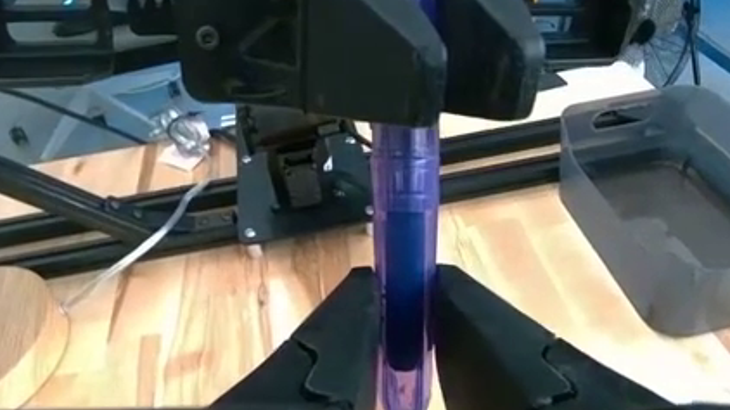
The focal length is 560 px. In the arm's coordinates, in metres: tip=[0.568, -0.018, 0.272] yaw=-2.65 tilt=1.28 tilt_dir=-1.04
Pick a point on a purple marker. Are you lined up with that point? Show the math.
Purple marker: pixel (402, 177)
Spot straight below the gripper: (410, 287)
Offset right in the image ≈ 0.001 m
Offset up in the image ≈ 0.000 m
Image right, in the arm's axes = (cos(yaw), sin(yaw)) = (cos(-2.65), sin(-2.65)) = (-0.882, -0.472)
Image up, in the arm's axes = (-sin(yaw), cos(yaw)) = (0.472, -0.882)
Move = offset right · image right + offset up · image up = 0.001 · (-0.882, -0.472) + 0.000 · (0.472, -0.882) = (-0.001, 0.000) m
Goal = tip + move = (0.568, -0.018) + (-0.001, 0.000) = (0.567, -0.018) m
Distance to move = √((-0.001)² + 0.000²) = 0.001 m
Lined up (within 0.02 m)? 0.001 < 0.02, so yes
